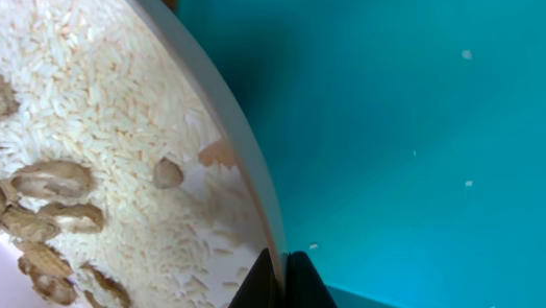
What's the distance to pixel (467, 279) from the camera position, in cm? 22.4 centimetres.
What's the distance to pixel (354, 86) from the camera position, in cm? 20.3 centimetres.
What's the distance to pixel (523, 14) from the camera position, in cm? 17.4 centimetres.
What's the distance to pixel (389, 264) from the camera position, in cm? 23.2 centimetres.
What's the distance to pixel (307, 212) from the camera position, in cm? 23.3 centimetres.
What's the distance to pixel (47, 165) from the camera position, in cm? 10.9 centimetres.
